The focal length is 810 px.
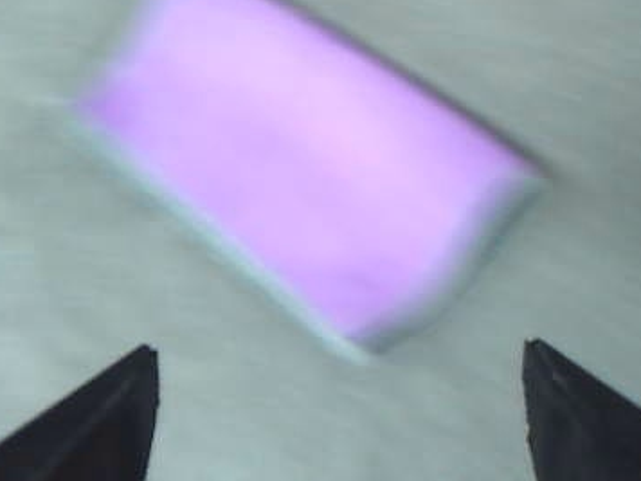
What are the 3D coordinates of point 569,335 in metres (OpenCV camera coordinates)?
(0.106, 0.040, 0.349)

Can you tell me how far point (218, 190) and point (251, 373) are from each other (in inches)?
3.63

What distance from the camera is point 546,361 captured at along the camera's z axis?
120mm

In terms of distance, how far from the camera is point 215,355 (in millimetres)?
404

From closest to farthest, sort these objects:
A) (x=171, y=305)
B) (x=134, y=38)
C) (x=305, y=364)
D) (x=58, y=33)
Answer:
(x=305, y=364) → (x=171, y=305) → (x=134, y=38) → (x=58, y=33)

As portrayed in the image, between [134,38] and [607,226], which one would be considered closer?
[607,226]

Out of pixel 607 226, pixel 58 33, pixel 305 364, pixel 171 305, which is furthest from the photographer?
pixel 58 33

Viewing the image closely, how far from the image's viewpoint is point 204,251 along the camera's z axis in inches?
16.48

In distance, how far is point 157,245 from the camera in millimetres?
427

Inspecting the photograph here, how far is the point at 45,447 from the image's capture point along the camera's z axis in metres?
0.09

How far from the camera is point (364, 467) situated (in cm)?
36.7

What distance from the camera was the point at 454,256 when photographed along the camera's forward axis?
0.37 metres

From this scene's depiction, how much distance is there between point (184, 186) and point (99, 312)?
79mm

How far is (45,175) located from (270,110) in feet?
0.47

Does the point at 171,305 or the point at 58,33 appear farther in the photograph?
the point at 58,33

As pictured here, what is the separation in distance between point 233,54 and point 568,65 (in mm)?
166

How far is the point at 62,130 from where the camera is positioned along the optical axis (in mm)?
465

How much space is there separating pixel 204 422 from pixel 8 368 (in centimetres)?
12.0

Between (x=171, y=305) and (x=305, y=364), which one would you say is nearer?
(x=305, y=364)

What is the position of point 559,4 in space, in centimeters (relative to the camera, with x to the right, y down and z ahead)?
(11.4, -11.3, 38.0)

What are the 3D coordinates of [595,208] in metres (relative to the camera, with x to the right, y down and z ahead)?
(0.121, -0.014, 0.356)

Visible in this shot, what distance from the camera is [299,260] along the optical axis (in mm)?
393

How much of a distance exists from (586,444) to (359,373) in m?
0.28
